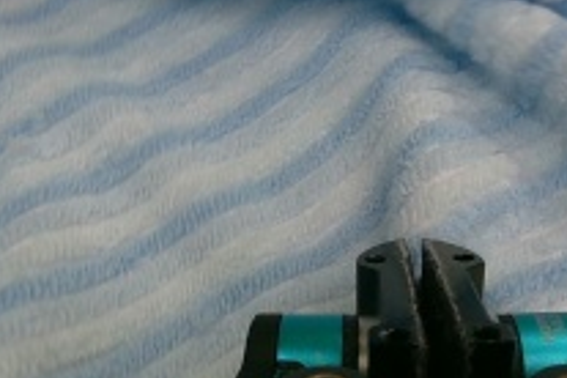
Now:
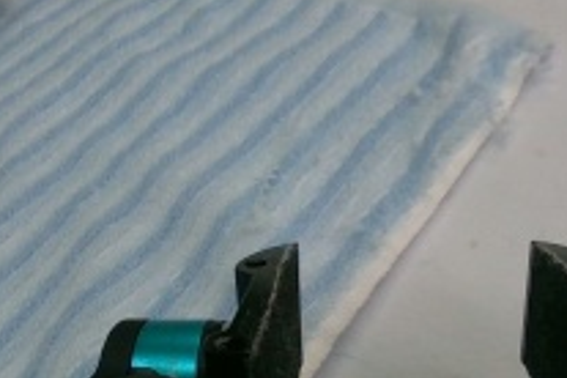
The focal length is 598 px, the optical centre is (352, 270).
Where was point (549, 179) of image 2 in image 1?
out of view
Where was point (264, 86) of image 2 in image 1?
out of view
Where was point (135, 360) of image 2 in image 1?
on the gripper
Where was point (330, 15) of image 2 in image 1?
out of view
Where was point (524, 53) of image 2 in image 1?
out of view
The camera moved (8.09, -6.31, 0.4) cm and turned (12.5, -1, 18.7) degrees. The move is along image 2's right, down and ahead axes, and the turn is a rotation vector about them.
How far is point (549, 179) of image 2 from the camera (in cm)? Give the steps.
Match in image 1: out of view, so can't triangulate
Estimated depth ≈ 16.8 cm
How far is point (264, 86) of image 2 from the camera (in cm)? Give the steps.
Match in image 1: out of view, so can't triangulate
Estimated depth ≈ 21.7 cm
